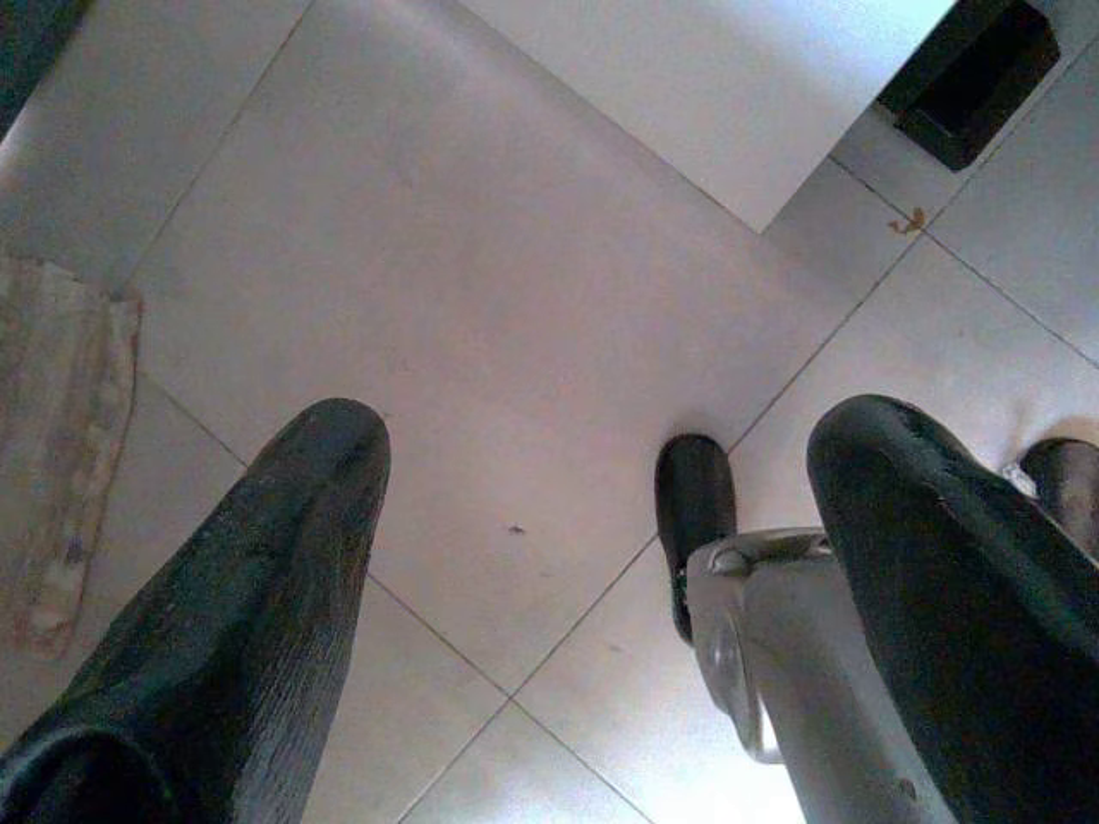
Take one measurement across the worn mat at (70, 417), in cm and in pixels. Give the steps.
Real size ≈ 38.8 cm
Endpoints: (70, 273), (70, 637)
Size in pixels = 637 - 273 = 364 px
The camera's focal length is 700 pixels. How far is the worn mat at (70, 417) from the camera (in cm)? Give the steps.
Distance = focal length * real size / size in pixels = 700 * 38.8 / 364 = 74.6 cm
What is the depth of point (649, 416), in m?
0.63
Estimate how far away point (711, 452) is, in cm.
61.5
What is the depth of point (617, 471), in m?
0.64
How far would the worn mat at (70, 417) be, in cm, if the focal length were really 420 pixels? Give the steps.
Distance = focal length * real size / size in pixels = 420 * 38.8 / 364 = 44.8 cm
